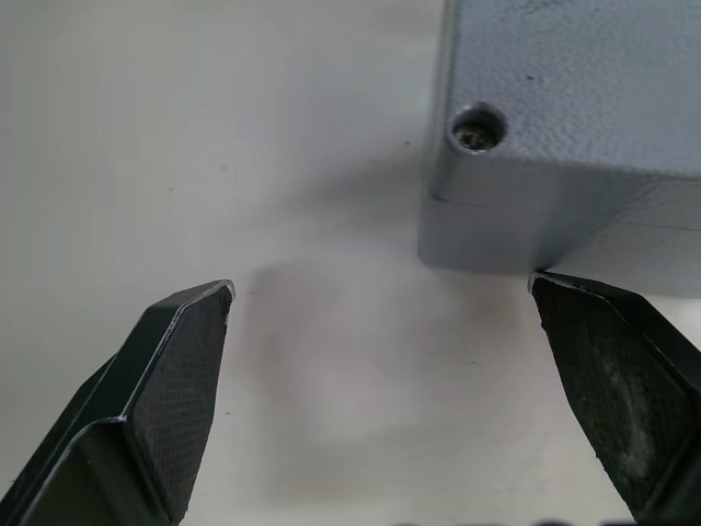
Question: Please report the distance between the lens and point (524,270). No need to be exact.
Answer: 104 mm

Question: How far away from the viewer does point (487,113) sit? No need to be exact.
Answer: 64 mm

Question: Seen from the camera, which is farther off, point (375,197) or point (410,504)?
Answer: point (375,197)

